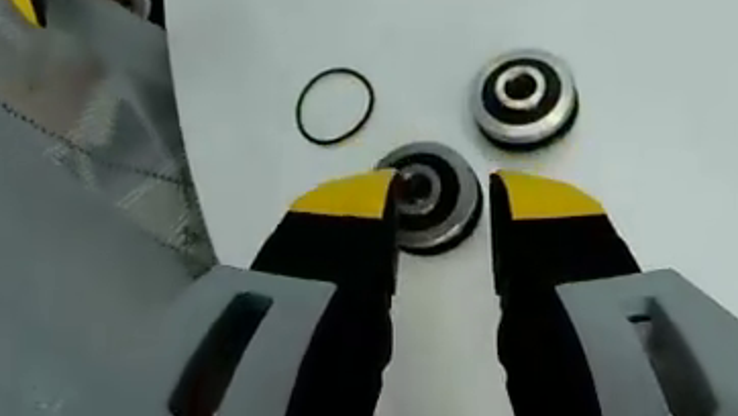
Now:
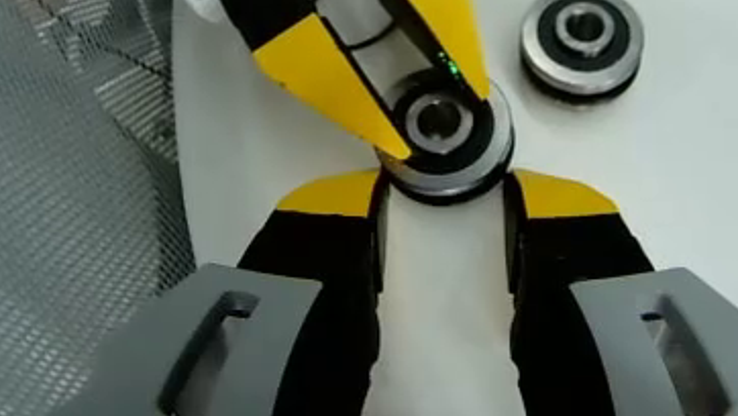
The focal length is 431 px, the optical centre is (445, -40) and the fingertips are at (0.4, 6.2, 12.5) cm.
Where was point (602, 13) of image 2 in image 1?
[534, 72]
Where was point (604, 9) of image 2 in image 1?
[535, 68]
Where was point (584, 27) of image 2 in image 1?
[520, 88]
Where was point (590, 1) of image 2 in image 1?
[522, 63]
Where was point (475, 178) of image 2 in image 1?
[452, 229]
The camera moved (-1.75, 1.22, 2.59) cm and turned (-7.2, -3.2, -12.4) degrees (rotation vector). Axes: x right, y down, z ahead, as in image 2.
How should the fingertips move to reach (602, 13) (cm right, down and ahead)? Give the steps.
In image 1: (534, 72)
Lens distortion: too large to triangulate
Depth by eye ≈ 13.4 cm
Right of the camera ≈ 5.1 cm
Down from the camera ≈ 1.7 cm
Offset = (right, down, depth) − fingertips = (5.1, 1.7, 13.4) − (0.4, 6.2, 12.5) = (4.7, -4.5, 0.9) cm
Would the fingertips close on that exact spot? no
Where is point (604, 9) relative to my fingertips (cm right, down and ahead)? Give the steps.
In image 1: (535, 68)
Lens distortion: too large to triangulate
Depth by eye ≈ 13.9 cm
Right of the camera ≈ 5.4 cm
Down from the camera ≈ 1.6 cm
Offset = (right, down, depth) − fingertips = (5.4, 1.6, 13.9) − (0.4, 6.2, 12.5) = (5.0, -4.6, 1.4) cm
Would the fingertips close on that exact spot? no
